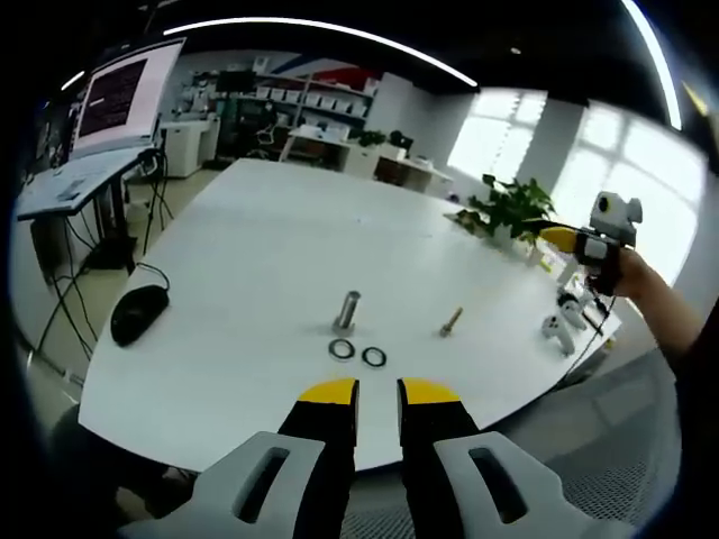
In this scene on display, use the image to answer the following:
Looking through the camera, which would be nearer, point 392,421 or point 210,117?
point 392,421

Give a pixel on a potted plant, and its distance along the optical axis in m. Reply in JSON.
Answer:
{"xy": [506, 210], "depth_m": 0.848}

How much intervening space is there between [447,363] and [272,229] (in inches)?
17.56

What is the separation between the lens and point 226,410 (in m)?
0.182

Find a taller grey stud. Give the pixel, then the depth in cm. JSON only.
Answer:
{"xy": [347, 310], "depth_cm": 30.8}

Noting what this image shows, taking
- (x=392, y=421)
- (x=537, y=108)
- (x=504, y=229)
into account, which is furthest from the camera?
(x=537, y=108)

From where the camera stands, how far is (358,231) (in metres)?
0.616

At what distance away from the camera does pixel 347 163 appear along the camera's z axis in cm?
287.6

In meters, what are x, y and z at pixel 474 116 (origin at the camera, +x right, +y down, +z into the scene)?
(1.933, -3.041, 3.558)

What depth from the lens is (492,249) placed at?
909 mm

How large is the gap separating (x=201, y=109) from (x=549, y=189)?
5782 mm

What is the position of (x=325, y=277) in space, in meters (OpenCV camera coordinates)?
(-0.087, 0.007, 0.417)

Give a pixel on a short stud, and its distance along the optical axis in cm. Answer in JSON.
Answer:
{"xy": [452, 323], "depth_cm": 37.8}

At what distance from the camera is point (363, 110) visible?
4562mm

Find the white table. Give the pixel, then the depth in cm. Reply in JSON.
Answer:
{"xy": [258, 236], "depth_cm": 45.6}

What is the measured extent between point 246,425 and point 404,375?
0.210 meters

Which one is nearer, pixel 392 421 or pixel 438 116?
pixel 392 421

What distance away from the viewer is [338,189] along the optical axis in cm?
88.3

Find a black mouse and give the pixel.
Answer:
[133, 314]

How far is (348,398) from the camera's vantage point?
0.087m

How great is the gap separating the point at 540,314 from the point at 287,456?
76.1 cm

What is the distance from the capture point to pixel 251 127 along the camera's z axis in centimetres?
403.2
